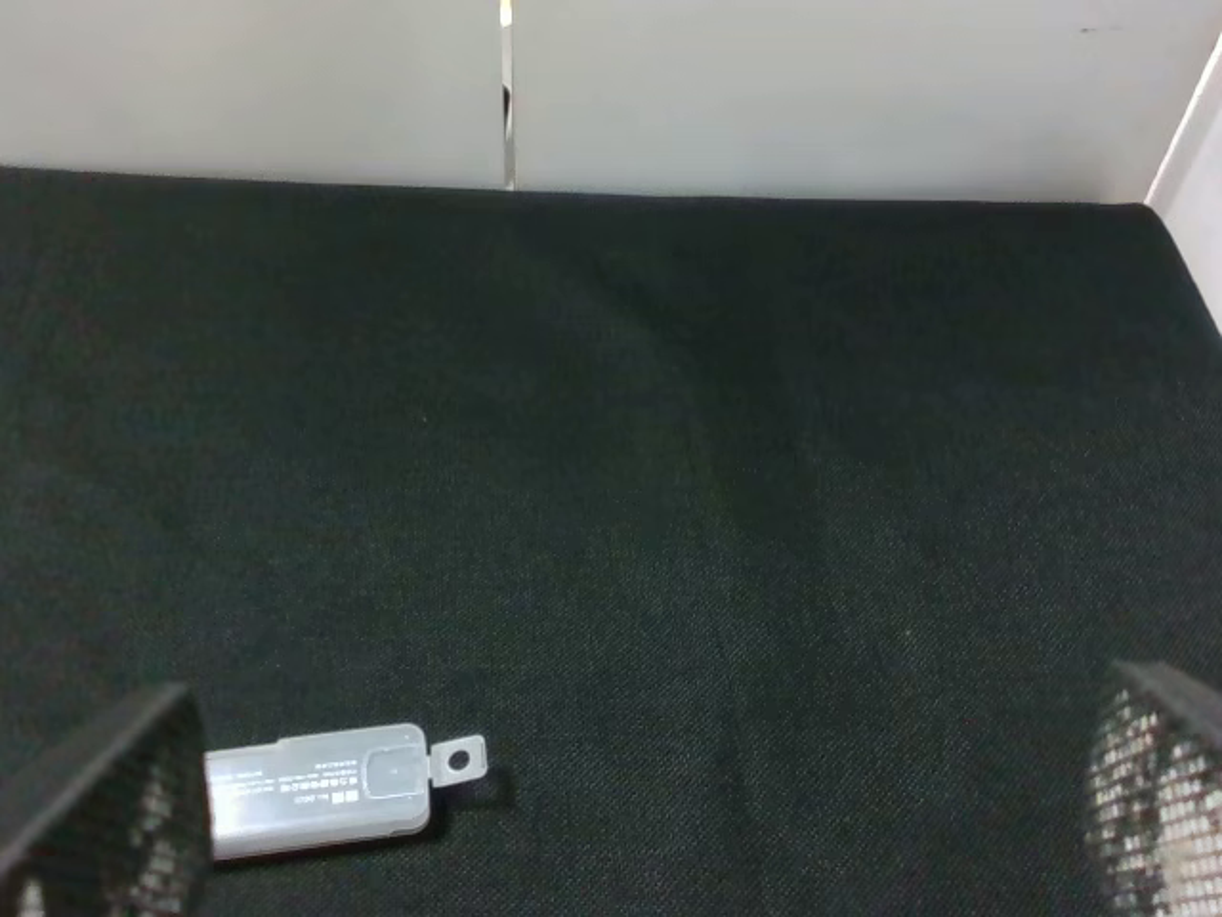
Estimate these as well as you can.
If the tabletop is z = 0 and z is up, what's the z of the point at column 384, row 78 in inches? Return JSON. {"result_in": 2.4}
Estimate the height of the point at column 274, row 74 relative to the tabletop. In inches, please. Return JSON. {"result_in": 2.4}
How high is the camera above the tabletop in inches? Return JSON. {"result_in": 14.5}
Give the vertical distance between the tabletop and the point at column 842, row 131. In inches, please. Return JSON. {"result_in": 1.4}
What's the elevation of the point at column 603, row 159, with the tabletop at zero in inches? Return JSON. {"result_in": 0.6}
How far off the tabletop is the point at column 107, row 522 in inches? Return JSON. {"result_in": 0.0}
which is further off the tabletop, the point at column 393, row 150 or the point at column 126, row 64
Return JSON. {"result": "point at column 126, row 64"}
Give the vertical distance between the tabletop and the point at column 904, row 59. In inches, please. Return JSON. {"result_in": 3.1}
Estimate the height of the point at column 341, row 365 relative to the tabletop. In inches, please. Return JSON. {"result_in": 0.0}
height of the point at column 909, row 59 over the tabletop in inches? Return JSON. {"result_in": 3.1}
